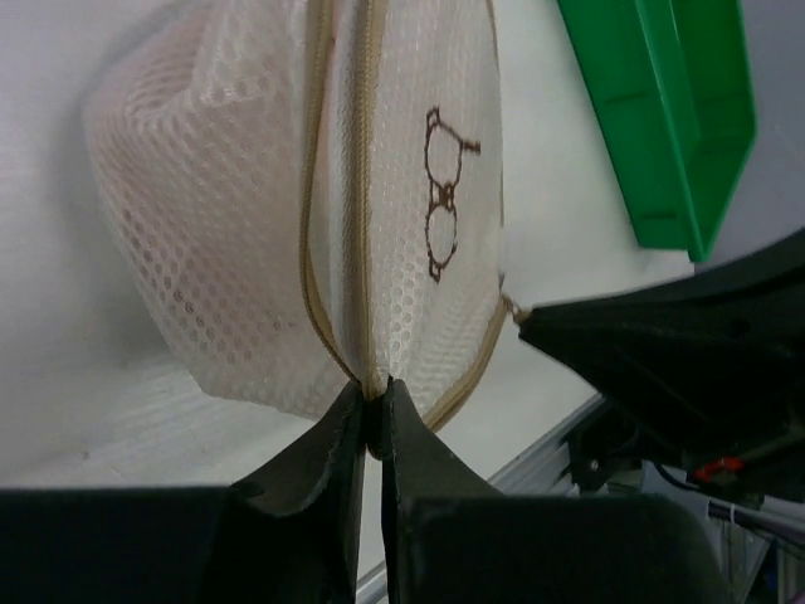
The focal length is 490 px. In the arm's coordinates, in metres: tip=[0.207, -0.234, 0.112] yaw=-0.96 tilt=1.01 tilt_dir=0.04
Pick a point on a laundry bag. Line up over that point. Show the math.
Laundry bag: pixel (391, 176)
Spot straight below the gripper: (241, 350)
Offset right in the image ≈ -0.002 m
Offset up in the image ≈ 0.061 m
Image right, in the arm's axes = (cos(yaw), sin(yaw)) = (cos(-0.96), sin(-0.96)) = (0.574, -0.819)
Image up, in the arm's axes = (-sin(yaw), cos(yaw)) = (0.819, 0.574)
Move = offset right × image right + offset up × image up = -0.002 × (0.574, -0.819) + 0.061 × (0.819, 0.574) = (0.049, 0.037) m
New position = tip + move = (0.207, -0.234) + (0.049, 0.037) = (0.256, -0.197) m
Distance to move = √(0.049² + 0.037²) = 0.061 m
Lined up already (within 0.02 m)? 0.061 ≥ 0.02, so no
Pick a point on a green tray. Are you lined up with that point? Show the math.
Green tray: pixel (667, 113)
Spot straight below the gripper: (241, 350)
Offset right in the image ≈ 0.331 m
Offset up in the image ≈ 0.169 m
Image right, in the arm's axes = (cos(yaw), sin(yaw)) = (cos(-0.96), sin(-0.96)) = (0.574, -0.819)
Image up, in the arm's axes = (-sin(yaw), cos(yaw)) = (0.819, 0.574)
Move = offset right × image right + offset up × image up = 0.331 × (0.574, -0.819) + 0.169 × (0.819, 0.574) = (0.328, -0.174) m
New position = tip + move = (0.207, -0.234) + (0.328, -0.174) = (0.535, -0.408) m
Distance to move = √(0.328² + (-0.174)²) = 0.371 m
Lined up (within 0.02 m)? 0.371 ≥ 0.02, so no
